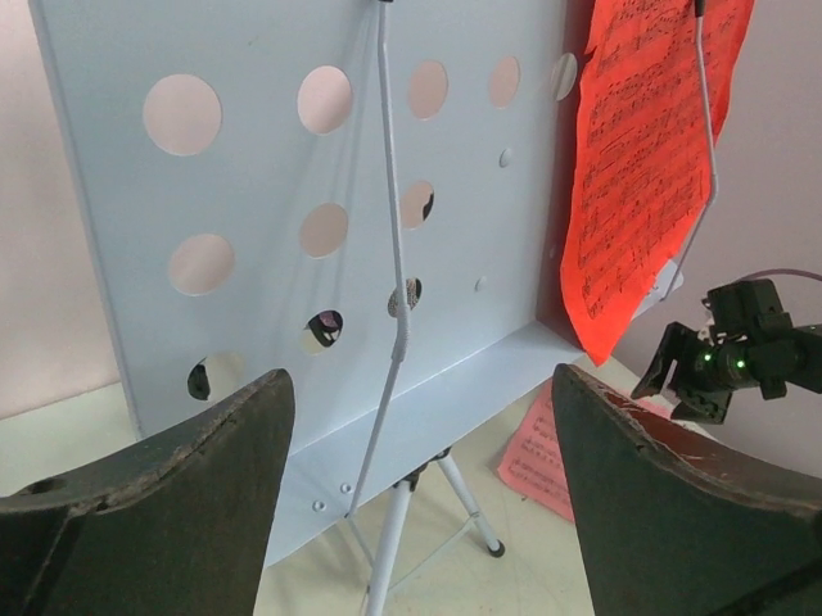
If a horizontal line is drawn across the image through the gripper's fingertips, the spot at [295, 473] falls below it.
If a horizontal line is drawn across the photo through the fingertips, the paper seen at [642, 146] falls above it.
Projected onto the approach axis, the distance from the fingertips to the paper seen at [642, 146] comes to 199 millimeters.
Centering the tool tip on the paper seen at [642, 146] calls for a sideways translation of 131 millimeters to the right.
